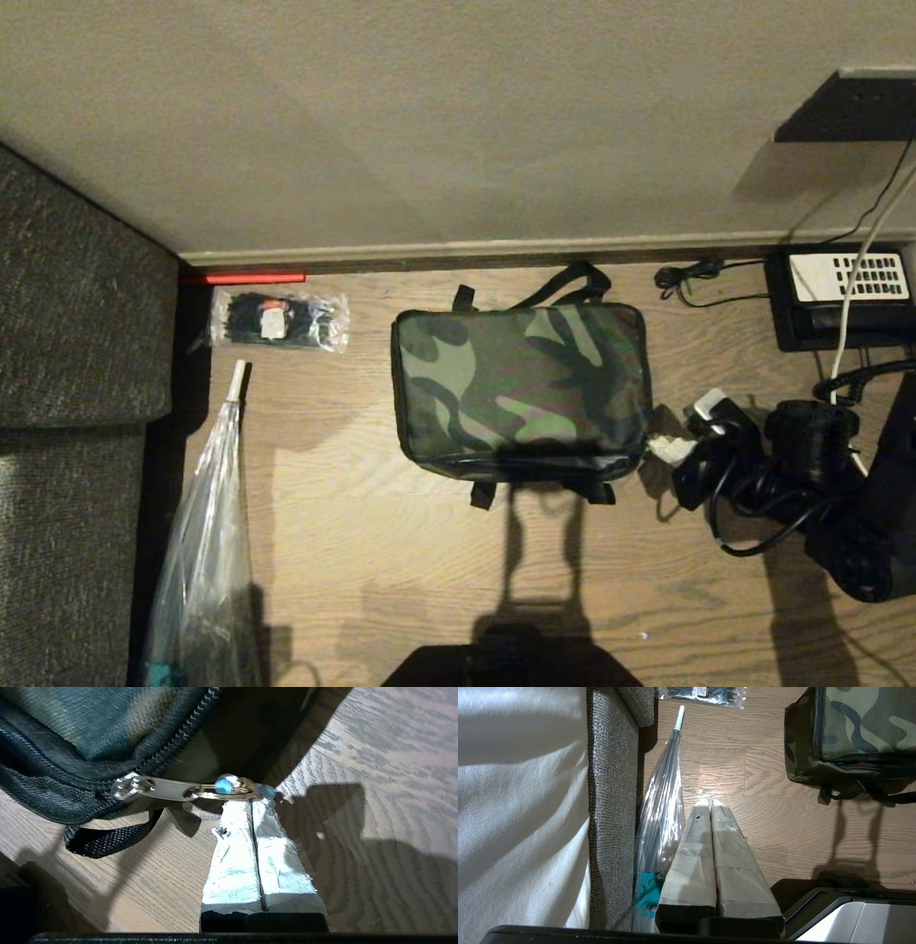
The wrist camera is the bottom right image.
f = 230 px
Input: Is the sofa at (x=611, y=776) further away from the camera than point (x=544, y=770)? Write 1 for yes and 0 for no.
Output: 1
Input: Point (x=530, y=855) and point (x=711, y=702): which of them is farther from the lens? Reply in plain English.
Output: Farther: point (x=711, y=702)
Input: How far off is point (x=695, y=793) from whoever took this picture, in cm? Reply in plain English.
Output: Approximately 62.0 cm.
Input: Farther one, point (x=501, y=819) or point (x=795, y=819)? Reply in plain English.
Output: The more distant is point (x=795, y=819).
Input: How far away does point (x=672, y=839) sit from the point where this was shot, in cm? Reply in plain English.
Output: 57.1 cm from the camera.
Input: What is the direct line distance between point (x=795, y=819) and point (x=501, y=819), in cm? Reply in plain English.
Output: About 61.5 cm.
